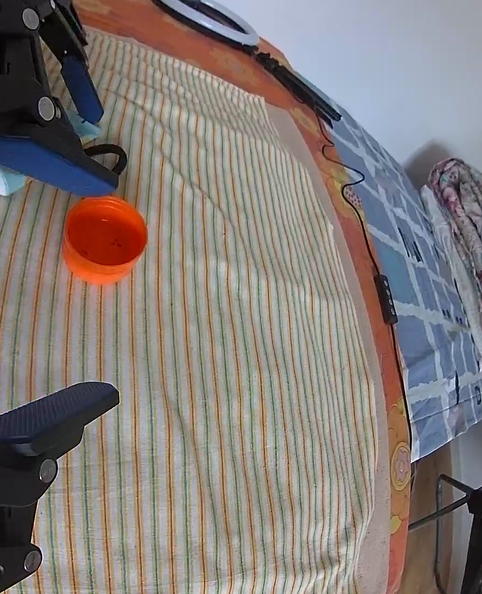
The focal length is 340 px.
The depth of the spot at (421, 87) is 84 centimeters.
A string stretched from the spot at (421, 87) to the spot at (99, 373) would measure 122 centimeters.
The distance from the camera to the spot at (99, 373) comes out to 15 centimeters.
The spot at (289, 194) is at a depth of 33 centimeters.
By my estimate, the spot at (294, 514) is 19 centimeters from the camera.
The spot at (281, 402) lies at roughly 22 centimeters from the camera.
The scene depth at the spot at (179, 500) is 15 centimeters.
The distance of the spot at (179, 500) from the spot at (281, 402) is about 10 centimeters.
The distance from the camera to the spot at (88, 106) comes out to 19 centimeters.
